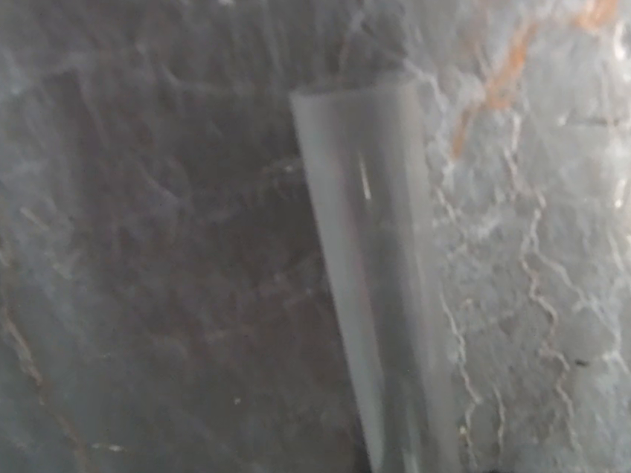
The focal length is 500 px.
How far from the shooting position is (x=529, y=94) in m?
0.061

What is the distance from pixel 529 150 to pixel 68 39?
0.064 m

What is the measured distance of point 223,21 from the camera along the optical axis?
0.226ft

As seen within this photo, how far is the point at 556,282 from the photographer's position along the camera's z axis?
0.228 ft

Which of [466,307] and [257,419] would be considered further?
[257,419]

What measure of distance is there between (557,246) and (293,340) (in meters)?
0.045

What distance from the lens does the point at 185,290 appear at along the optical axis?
8.8 centimetres

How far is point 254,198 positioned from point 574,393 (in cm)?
5.9

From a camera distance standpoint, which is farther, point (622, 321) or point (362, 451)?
point (362, 451)

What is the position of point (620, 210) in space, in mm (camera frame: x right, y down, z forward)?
(43, -3, 62)

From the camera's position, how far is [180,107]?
7.5 cm

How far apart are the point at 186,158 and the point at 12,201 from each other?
3.0cm

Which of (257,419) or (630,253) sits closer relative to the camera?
(630,253)

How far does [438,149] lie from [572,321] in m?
0.033

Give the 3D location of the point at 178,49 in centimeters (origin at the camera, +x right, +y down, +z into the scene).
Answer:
(-1.7, -2.3, 7.2)

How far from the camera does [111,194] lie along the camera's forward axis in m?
0.084

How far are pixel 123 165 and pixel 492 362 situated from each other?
0.208 ft

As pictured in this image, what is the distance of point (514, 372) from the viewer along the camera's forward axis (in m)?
0.078

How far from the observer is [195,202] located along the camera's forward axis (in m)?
0.081

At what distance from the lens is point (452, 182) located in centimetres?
6.8

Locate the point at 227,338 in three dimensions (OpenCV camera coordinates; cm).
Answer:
(-1.4, 1.6, 9.0)
